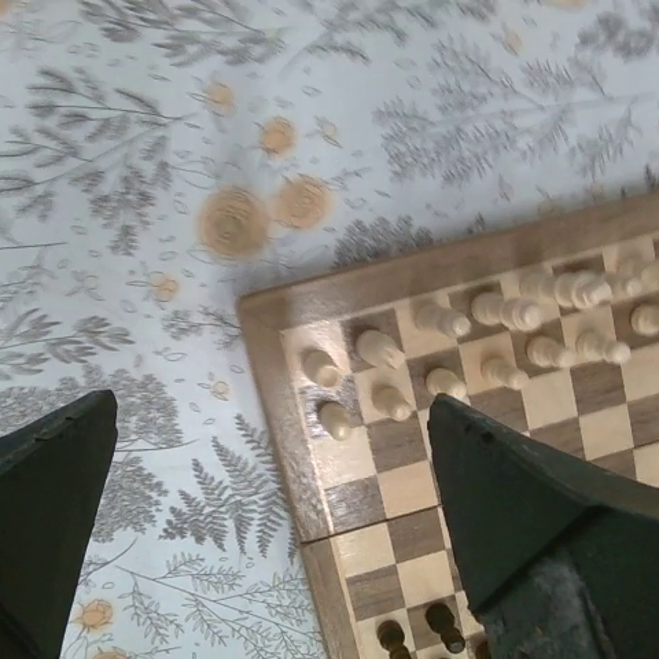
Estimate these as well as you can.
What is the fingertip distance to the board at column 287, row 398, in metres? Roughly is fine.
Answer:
~0.14 metres
